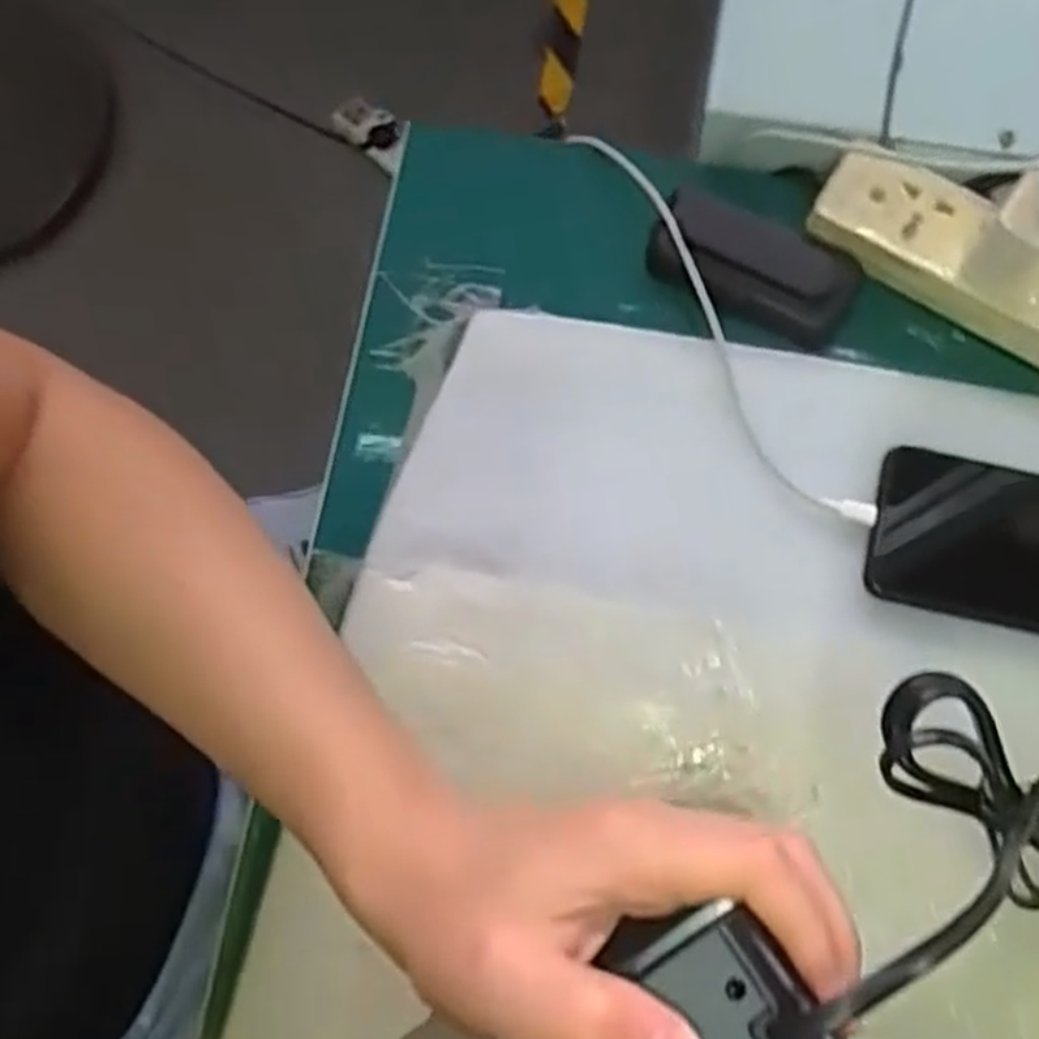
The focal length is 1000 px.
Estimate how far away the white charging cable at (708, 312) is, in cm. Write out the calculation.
Edge pixels: (578, 134), (843, 523)
Actual span ≈ 23.8 cm
Span in pixels = √((843 - 578)² + (523 - 134)²) = 471 px
Distance = focal length · actual span / span in pixels = 1000 · 23.8 / 471 = 50.5 cm
